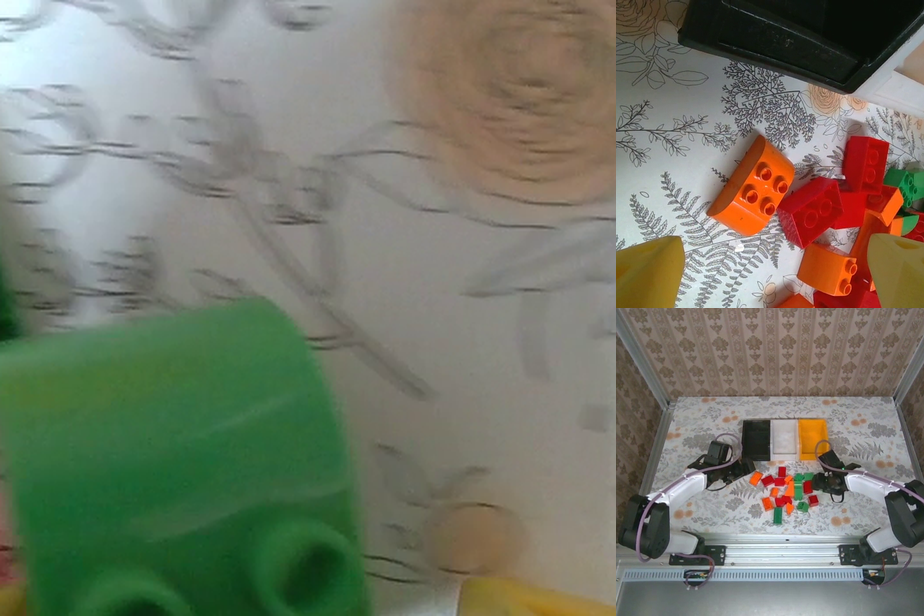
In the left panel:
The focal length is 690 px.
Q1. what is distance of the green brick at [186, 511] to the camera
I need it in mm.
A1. 68

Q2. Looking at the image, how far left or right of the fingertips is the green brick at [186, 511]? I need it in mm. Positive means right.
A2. -7

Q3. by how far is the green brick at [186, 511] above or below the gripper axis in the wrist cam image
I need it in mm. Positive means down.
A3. -28

